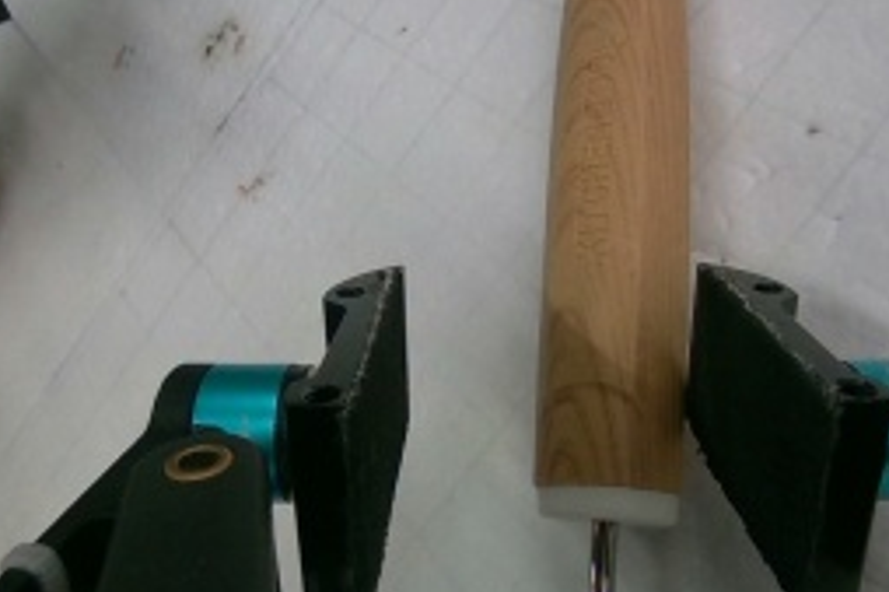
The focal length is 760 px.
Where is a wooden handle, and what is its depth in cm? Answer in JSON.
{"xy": [614, 341], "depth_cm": 11.1}
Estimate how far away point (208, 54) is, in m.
0.222
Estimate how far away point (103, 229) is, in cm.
22.5
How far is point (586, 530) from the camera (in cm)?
12.1
